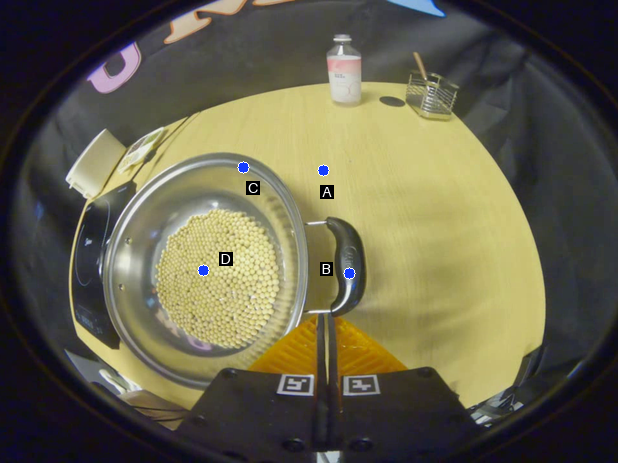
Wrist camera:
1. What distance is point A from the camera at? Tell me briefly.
262 mm or so.
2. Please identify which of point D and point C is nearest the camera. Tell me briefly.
Closer: point C
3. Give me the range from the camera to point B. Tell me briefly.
It's about 137 mm away.
